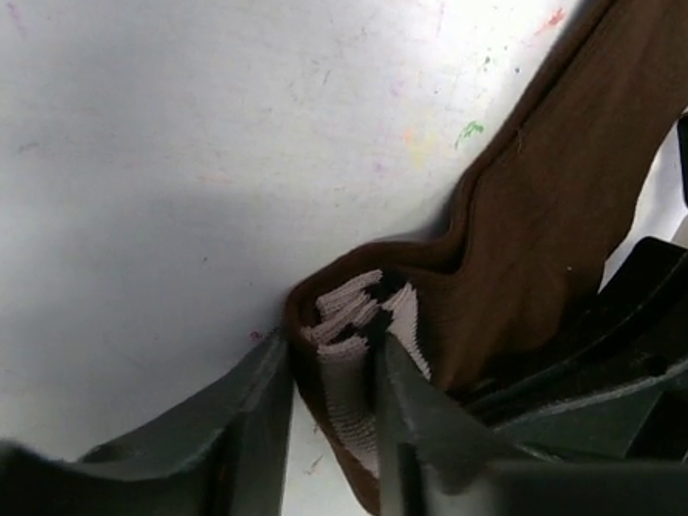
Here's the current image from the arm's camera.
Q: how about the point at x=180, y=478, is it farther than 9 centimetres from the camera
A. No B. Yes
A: A
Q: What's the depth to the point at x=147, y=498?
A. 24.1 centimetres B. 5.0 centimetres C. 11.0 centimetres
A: B
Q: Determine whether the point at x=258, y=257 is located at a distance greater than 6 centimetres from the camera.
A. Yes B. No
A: A
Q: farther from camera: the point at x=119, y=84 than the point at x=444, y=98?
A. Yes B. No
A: B
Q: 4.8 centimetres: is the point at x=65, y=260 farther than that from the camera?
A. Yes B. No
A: A
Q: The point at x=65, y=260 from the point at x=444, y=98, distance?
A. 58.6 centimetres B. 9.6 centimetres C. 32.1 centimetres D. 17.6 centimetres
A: B
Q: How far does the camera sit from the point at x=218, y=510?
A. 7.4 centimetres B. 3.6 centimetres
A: A
